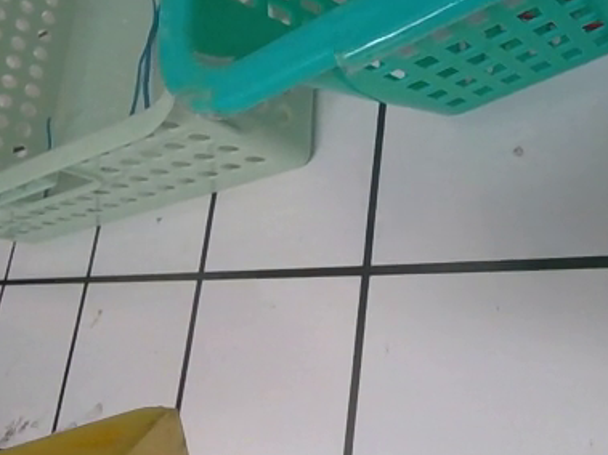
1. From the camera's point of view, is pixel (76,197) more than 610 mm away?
Nope
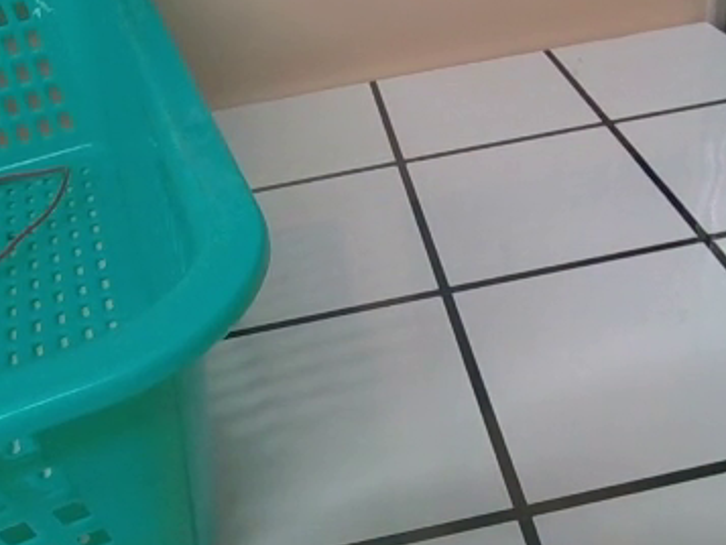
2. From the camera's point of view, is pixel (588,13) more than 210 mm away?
Yep
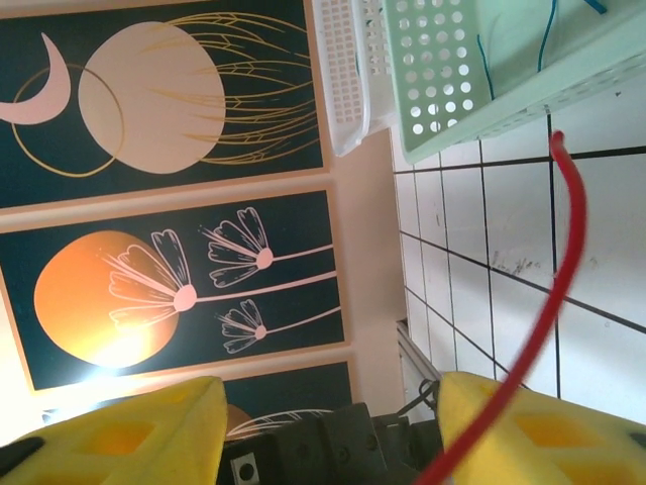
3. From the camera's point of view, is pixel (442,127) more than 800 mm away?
Nope
